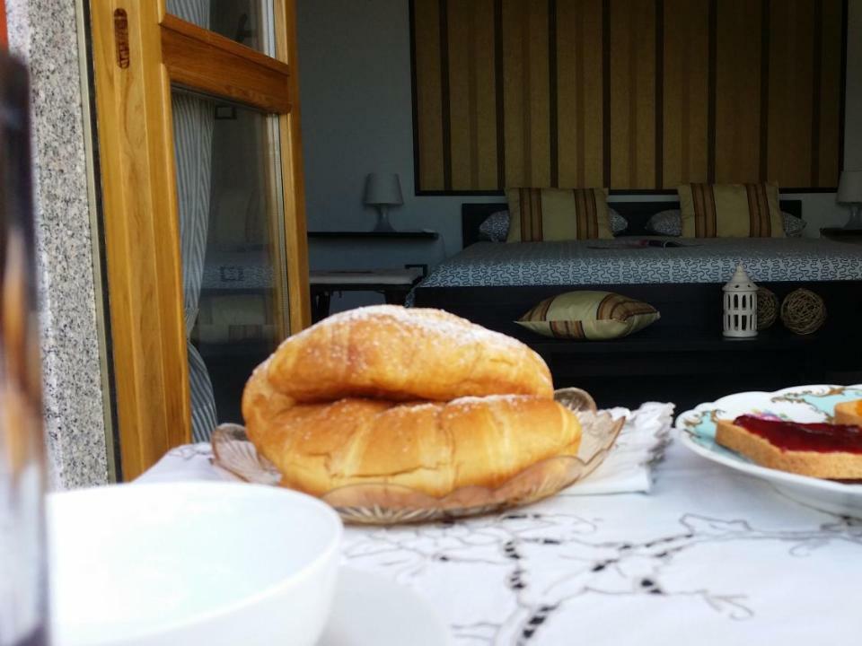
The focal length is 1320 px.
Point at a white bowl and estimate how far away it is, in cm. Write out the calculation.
Location: (189, 565)
Opposite edges: (49, 565), (337, 563)
Apparent span = sqrt((337 - 49)**2 + (565 - 563)**2) = 288 px
Physical span ~ 9.4 cm
Depth = focal length * physical span / apparent span = 1320 * 9.4 / 288 = 43.1 cm
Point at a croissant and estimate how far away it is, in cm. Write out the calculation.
Location: (403, 405)
Opposite edges: (242, 400), (574, 414)
Apparent span = sqrt((574 - 242)**2 + (414 - 400)**2) = 332 px
Physical span ~ 15.4 cm
Depth = focal length * physical span / apparent span = 1320 * 15.4 / 332 = 61.2 cm
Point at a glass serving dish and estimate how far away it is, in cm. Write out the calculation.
Location: (452, 502)
Opposite edges: (218, 465), (602, 461)
Apparent span = sqrt((602 - 218)**2 + (465 - 461)**2) = 384 px
Physical span ~ 17.9 cm
Depth = focal length * physical span / apparent span = 1320 * 17.9 / 384 = 61.5 cm
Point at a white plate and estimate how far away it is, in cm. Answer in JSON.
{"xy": [833, 491], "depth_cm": 59.6}
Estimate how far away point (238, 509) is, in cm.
44.3
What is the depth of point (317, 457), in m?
0.591
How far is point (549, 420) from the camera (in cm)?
62.2
